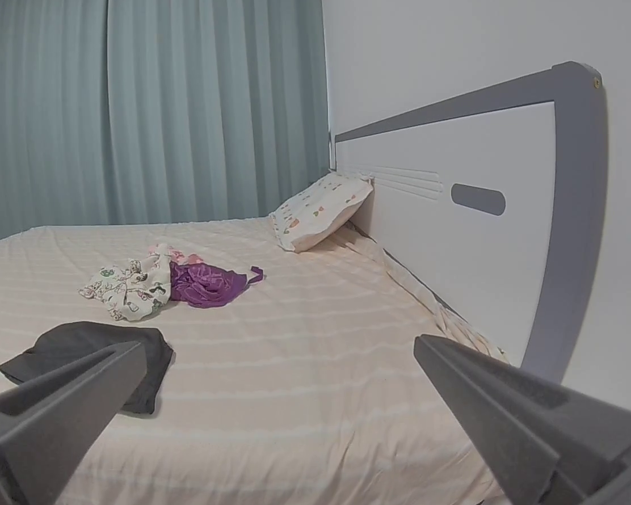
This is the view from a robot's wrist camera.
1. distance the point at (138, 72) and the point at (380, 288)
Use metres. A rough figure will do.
About 2.1 m.
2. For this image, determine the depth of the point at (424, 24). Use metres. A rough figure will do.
The point at (424, 24) sits about 0.6 m away.
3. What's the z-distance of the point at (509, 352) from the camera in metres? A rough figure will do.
Approximately 0.4 m.
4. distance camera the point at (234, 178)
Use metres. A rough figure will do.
1.9 m.
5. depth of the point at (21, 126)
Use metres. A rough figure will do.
1.5 m, roughly.
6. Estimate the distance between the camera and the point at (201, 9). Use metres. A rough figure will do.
Maybe 1.5 m.
